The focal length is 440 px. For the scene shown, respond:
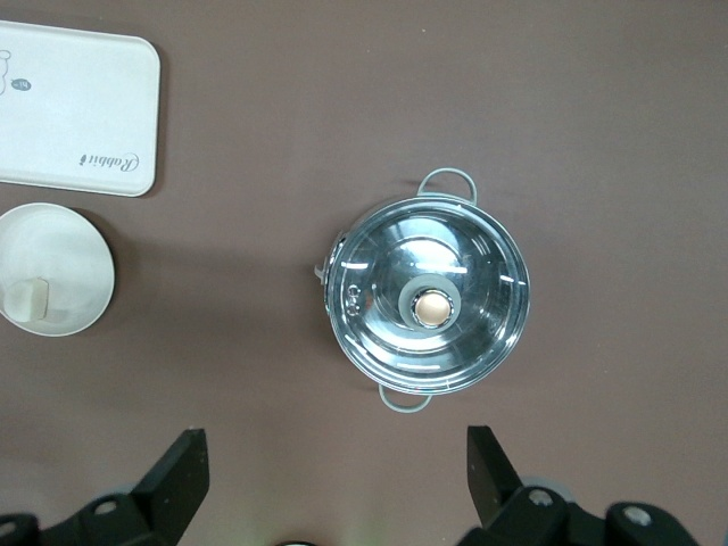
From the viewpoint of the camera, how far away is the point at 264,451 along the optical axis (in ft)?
2.29

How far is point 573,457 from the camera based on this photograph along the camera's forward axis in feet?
2.25

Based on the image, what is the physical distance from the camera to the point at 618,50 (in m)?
0.60

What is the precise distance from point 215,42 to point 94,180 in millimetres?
267

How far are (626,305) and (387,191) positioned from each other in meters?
0.39

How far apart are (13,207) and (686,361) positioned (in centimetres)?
104.2

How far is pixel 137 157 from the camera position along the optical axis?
2.092 feet

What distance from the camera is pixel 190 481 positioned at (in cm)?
13.4

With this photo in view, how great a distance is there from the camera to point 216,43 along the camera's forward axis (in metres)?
0.61

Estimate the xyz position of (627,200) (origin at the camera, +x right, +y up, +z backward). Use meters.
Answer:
(0.376, 0.107, -0.631)

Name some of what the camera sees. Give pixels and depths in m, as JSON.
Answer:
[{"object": "bun", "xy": [25, 300], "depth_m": 0.654}, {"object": "plate", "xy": [74, 245], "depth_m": 0.655}]

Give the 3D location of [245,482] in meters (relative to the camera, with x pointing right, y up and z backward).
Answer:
(-0.196, -0.336, -0.706)

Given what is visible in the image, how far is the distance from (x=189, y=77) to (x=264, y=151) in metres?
0.15

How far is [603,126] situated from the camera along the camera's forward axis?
61.7 cm

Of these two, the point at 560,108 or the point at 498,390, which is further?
the point at 498,390

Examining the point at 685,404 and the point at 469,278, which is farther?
the point at 685,404

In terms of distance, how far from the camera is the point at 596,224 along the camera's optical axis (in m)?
0.64
